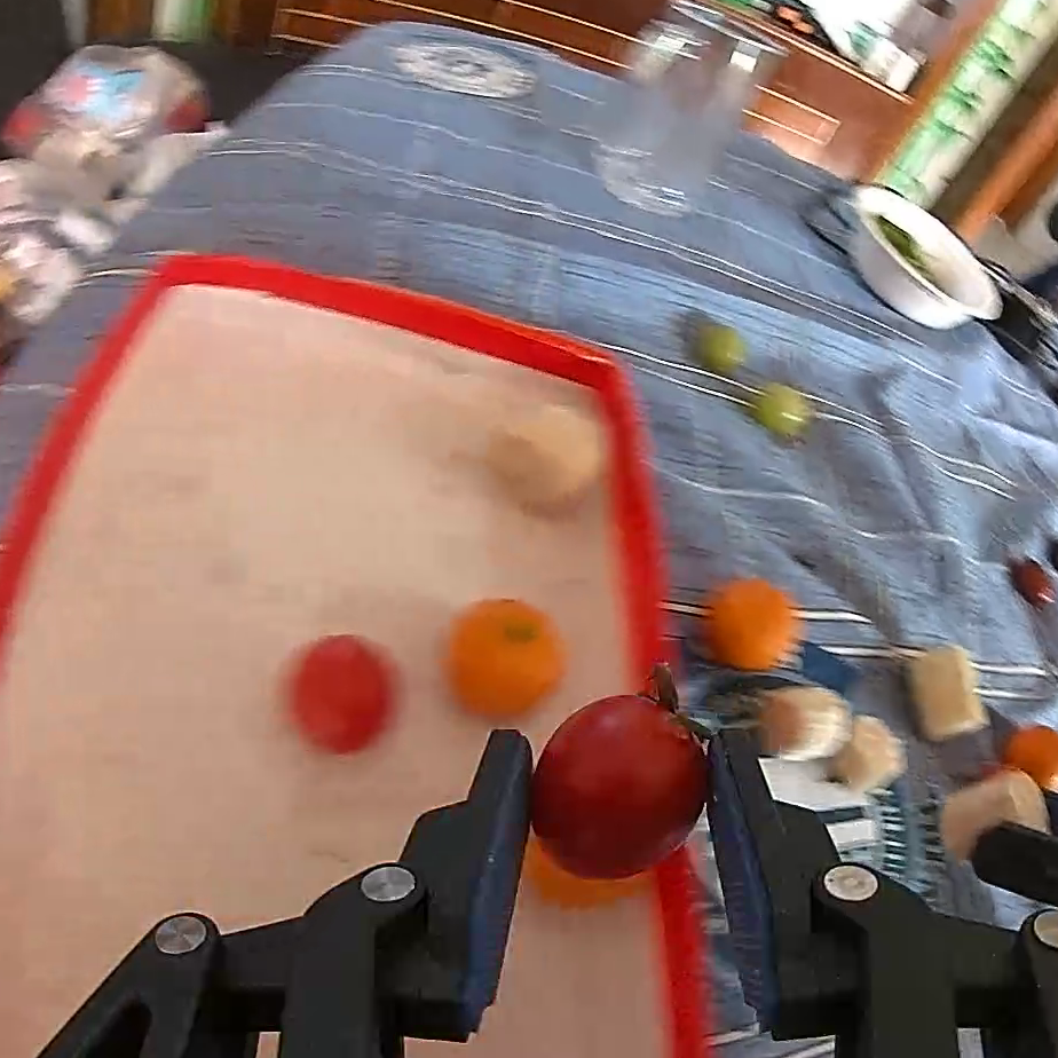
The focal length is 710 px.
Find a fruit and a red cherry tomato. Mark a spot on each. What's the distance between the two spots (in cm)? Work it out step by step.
Fruit: pixel (508, 661), depth ≈ 19.8 cm
Red cherry tomato: pixel (623, 774), depth ≈ 11.0 cm
Gap across the image ≈ 3.2 cm
Depth gap = 19.8 − 11.0 = 8.8 cm
Straight-line distance = √(gap across the image² + depth gap²) = √(3.2² + 8.8²) = 9.4 cm
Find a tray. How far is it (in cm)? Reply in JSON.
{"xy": [260, 470], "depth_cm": 22.4}
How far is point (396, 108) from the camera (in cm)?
40.8
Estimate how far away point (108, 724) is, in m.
0.159
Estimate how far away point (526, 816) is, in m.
0.107
